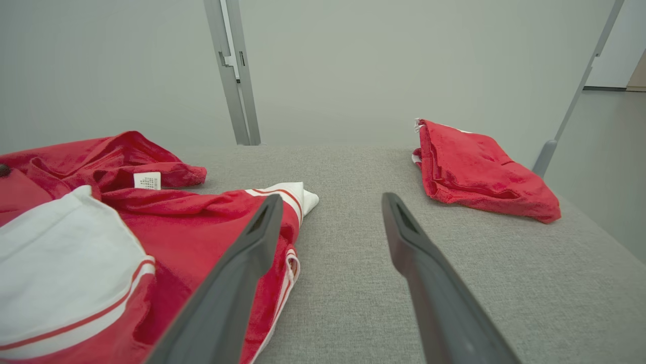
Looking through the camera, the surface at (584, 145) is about 31.6 in away.
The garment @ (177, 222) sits 10.3 in from the camera.
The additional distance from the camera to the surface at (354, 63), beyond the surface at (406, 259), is 22.7 in.
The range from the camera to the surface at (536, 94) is 27.5 in.
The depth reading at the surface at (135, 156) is 12.0 in.
